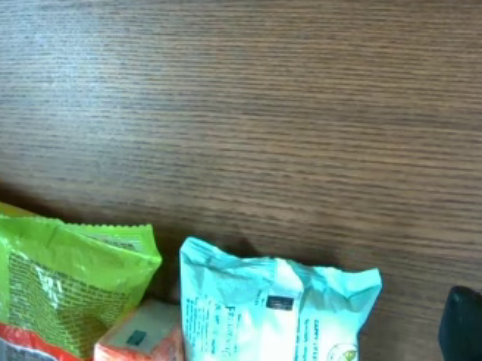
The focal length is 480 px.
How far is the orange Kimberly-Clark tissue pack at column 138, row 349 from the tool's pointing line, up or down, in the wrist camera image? 8 centimeters down
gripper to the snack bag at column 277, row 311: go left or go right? right
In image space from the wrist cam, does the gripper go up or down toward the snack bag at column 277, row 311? down
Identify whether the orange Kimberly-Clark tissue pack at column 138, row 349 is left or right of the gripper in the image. left
